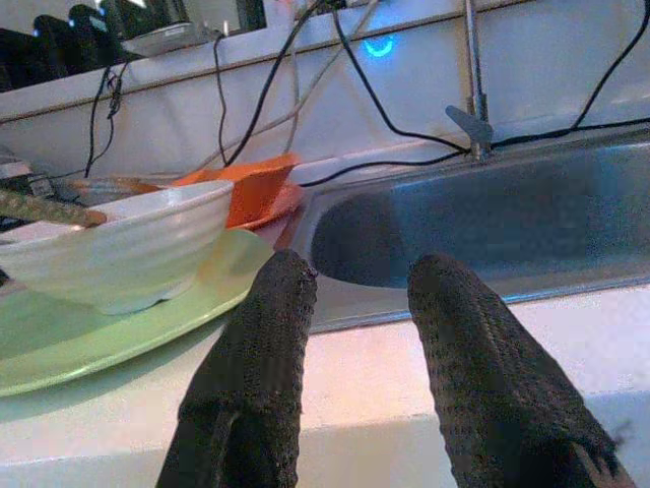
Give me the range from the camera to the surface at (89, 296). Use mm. Roughly 256 mm.
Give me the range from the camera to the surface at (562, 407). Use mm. Roughly 57 mm.
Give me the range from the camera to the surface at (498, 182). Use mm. Roughly 561 mm.
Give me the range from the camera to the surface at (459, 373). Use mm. Roughly 68 mm.
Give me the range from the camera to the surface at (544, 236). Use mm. Roughly 571 mm.
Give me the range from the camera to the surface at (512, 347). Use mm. Roughly 66 mm.
